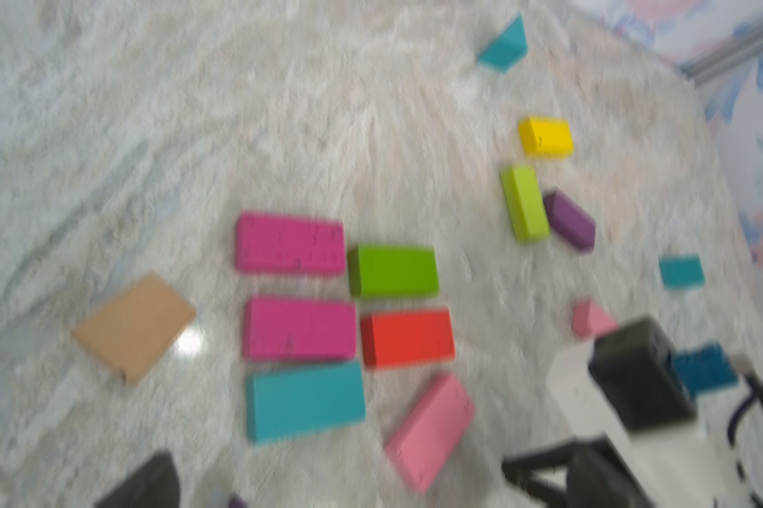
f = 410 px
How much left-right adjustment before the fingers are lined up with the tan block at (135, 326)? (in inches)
left by 3.9 in
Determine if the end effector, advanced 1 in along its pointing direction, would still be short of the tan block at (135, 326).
yes
